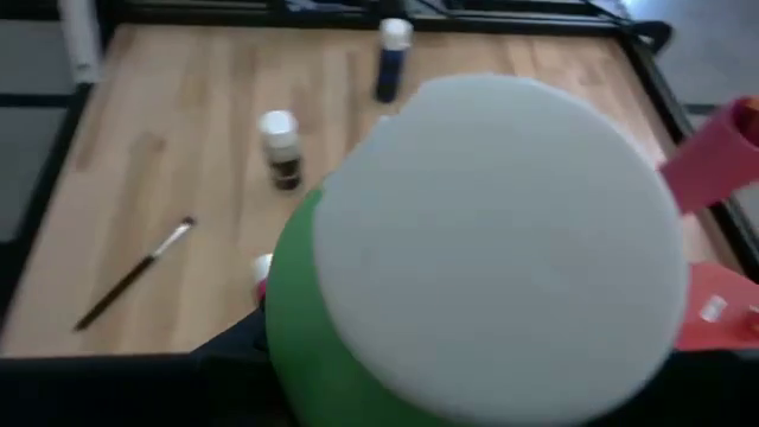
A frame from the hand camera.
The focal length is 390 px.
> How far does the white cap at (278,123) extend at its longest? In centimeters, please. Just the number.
4.4
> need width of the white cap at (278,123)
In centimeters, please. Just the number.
2.8
